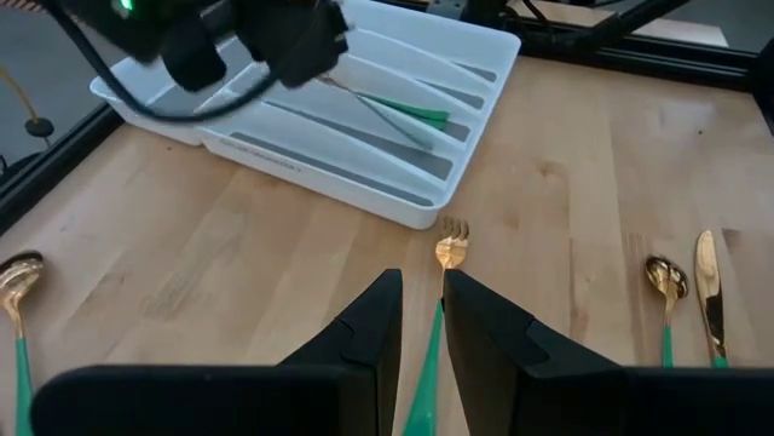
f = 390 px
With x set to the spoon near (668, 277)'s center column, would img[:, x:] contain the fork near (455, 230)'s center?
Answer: no
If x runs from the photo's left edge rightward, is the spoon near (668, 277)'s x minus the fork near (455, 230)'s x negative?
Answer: no
